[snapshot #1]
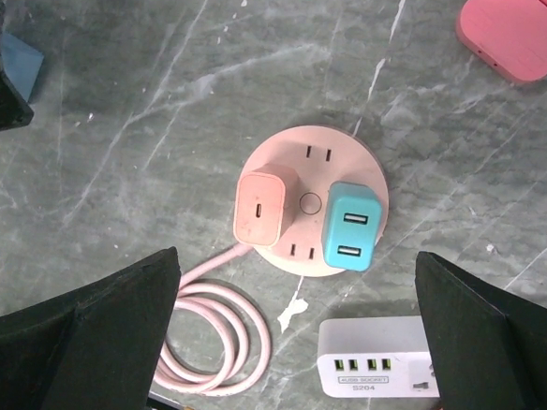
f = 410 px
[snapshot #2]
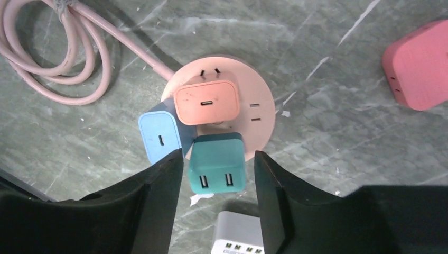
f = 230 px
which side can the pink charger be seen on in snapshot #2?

Right

